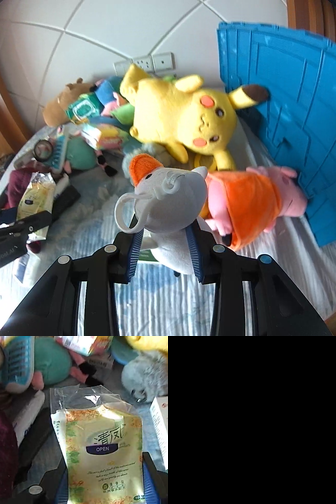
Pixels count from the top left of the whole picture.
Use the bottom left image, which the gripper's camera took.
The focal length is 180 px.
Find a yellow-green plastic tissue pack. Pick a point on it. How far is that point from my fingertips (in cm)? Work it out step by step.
Where the fingertips would meet: at (104, 457), depth ≈ 13.1 cm
Yellow-green plastic tissue pack: at (102, 457), depth ≈ 10.3 cm
Ahead = object depth − fingertip depth = 10.3 − 13.1 = -2.8 cm
Right of the fingertips ≈ -0.1 cm
Down from the fingertips ≈ -0.7 cm
Distance = √(ahead² + right² + down²) = √((-2.8)² + (-0.1)² + (-0.7)²) = 2.9 cm
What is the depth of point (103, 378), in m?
0.336
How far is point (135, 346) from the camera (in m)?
0.307
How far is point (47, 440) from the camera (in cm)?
26.7
